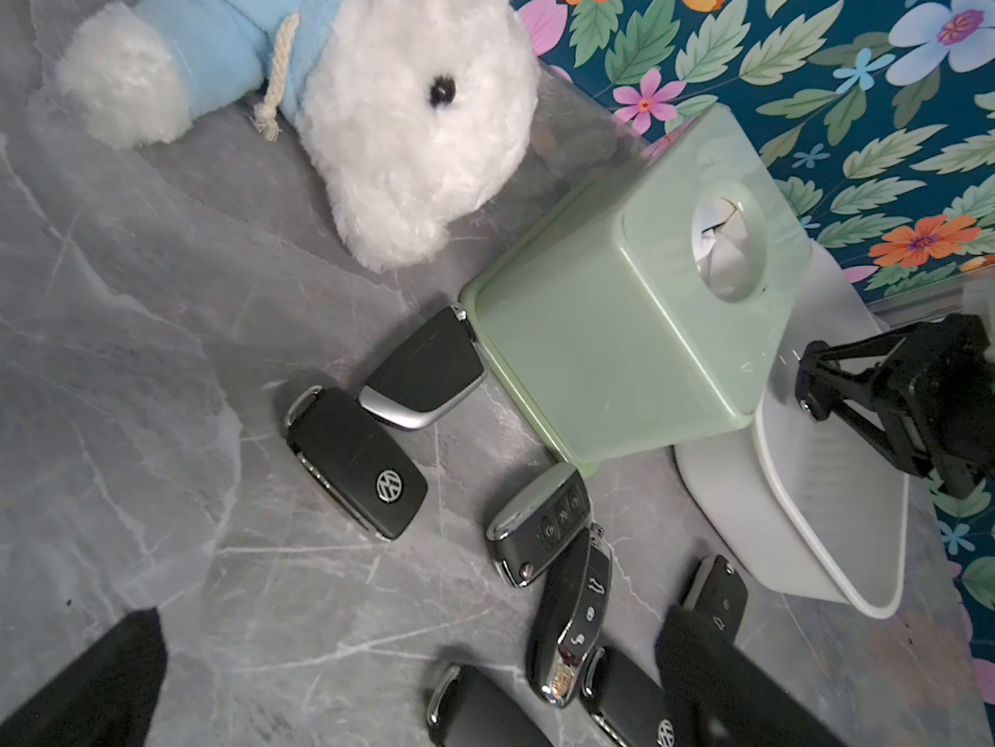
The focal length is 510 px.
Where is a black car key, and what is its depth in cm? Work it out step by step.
Pixel: (350, 453)
Endpoints: (296, 401), (412, 517)
Apparent size = √((412 − 296)² + (517 − 401)²) = 164 px
True size ≈ 6.7 cm
Depth = focal length × true size / apparent size = 510 × 6.7 / 164 = 20.8 cm
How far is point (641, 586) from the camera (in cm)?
29.8
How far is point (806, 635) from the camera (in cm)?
36.9
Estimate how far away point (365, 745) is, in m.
0.20
